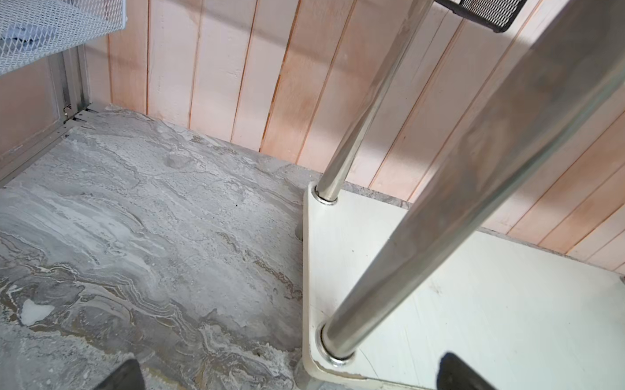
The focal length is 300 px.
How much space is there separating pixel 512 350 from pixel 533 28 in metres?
0.37

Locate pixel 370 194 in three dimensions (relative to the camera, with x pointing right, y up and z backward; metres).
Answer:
(0.094, 0.000, -0.500)

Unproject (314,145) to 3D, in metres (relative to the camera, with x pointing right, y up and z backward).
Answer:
(0.000, 0.074, -0.485)

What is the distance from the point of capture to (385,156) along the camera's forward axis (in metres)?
0.50

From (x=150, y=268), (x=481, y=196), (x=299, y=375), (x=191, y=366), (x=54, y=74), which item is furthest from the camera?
(x=54, y=74)

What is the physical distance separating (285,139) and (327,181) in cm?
18.8

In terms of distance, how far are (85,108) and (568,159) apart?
0.73 m

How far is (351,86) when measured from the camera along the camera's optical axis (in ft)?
1.43

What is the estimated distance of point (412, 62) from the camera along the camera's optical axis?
0.42 metres

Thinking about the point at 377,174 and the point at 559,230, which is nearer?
the point at 377,174

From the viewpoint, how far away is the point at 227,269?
0.30 m

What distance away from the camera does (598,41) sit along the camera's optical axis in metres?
0.09

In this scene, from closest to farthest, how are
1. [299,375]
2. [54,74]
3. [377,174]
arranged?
[299,375], [54,74], [377,174]

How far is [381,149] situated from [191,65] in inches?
12.26

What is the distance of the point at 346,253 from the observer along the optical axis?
10.98 inches

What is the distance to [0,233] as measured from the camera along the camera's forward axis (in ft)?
0.79

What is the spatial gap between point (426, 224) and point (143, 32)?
43.8cm

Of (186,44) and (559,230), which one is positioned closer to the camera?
(186,44)

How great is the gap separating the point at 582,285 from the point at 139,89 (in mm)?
641

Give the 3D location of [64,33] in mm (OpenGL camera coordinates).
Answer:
(-213, 130, -241)

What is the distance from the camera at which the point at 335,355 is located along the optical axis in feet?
0.66

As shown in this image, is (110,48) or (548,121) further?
(110,48)

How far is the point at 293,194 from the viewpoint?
1.381 ft
